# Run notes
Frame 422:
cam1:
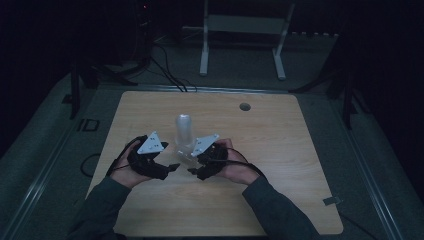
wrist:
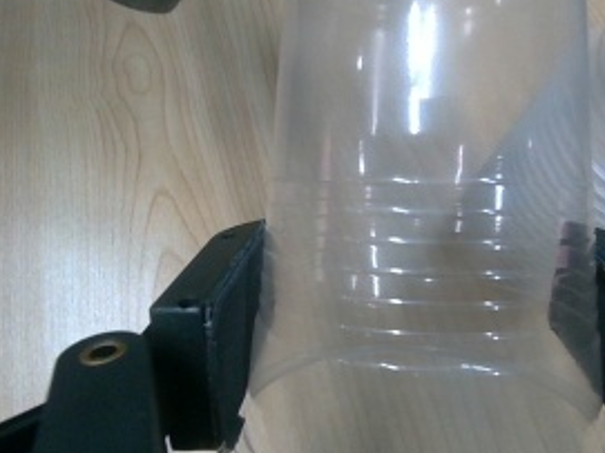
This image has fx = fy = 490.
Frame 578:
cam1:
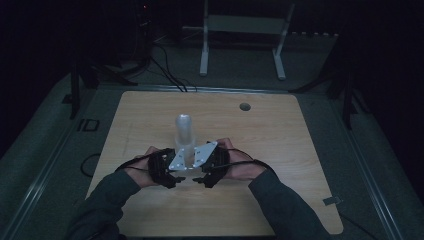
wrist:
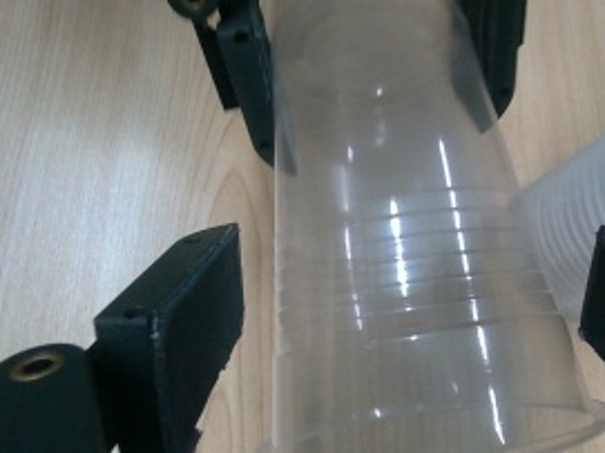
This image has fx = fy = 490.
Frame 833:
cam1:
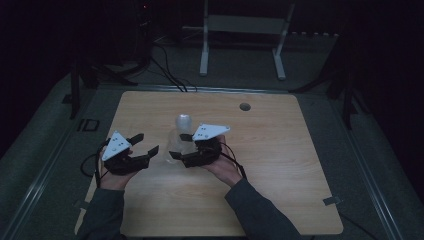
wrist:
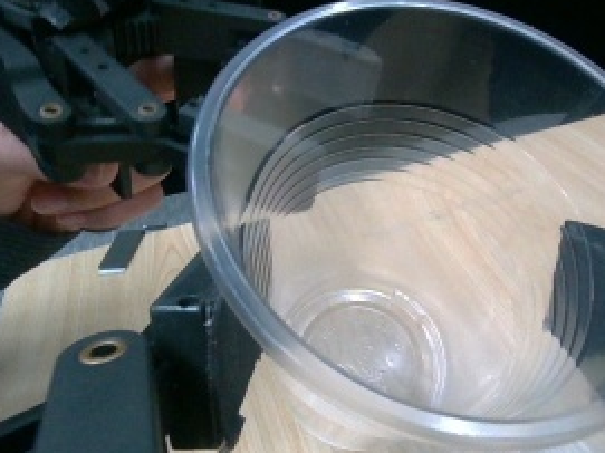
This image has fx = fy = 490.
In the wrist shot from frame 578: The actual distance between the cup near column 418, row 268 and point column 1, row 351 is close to 15.3 centimeters.
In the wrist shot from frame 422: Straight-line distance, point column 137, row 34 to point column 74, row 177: 8.3 centimeters.
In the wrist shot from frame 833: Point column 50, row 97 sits 13.9 centimeters from the camera.
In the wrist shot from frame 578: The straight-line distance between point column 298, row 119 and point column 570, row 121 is 19.6 centimeters.
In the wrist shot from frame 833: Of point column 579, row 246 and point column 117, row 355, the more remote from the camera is point column 579, row 246.
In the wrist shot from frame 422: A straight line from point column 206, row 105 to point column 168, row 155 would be 3.1 centimeters long.
